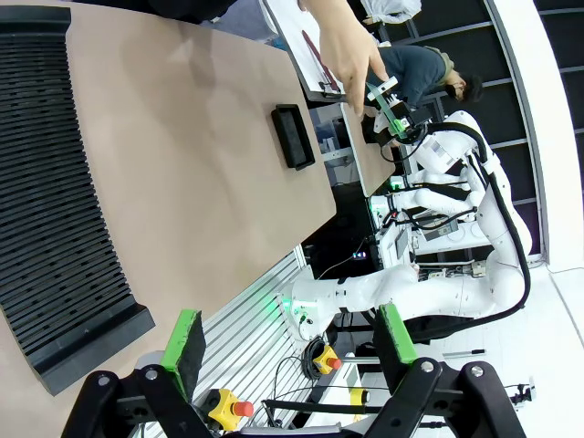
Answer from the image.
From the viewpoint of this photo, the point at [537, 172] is 3.63 m away.
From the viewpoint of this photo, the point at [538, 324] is 2.88 m away.
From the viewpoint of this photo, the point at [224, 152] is 0.68 m away.
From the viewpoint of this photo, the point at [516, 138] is 3.78 m away.
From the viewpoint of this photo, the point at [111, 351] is 0.34 m away.
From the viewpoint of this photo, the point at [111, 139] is 0.44 m away.
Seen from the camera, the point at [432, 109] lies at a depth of 4.27 m.
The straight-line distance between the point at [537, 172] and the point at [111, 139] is 4.89 m.
